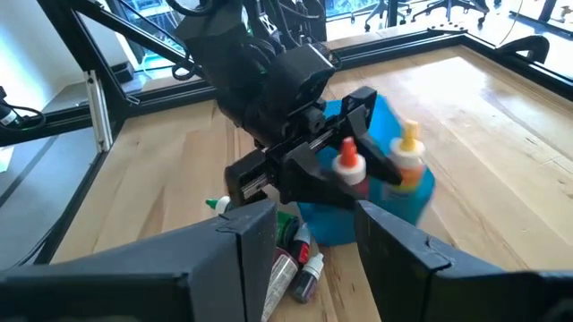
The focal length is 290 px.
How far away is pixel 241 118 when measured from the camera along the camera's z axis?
0.30m

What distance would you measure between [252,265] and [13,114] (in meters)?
0.78

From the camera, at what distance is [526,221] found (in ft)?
0.95

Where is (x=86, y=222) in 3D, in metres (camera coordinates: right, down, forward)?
(-0.276, 0.081, 0.386)

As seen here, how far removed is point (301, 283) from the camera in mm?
254

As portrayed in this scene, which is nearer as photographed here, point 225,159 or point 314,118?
point 314,118

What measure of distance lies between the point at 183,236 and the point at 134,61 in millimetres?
3697

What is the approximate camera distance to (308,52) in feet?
0.79

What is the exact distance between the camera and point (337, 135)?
0.28m

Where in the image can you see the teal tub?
[376,116]

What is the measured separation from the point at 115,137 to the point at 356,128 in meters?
0.48

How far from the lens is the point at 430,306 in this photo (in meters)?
0.06

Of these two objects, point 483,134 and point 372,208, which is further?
point 483,134

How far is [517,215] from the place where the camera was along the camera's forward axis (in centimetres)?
29.6

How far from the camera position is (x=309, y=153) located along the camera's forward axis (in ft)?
0.80

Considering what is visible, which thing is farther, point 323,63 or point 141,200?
point 141,200

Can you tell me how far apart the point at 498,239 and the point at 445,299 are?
0.945 ft

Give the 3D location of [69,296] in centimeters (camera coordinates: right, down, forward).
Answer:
(-2.8, 1.7, 3.6)
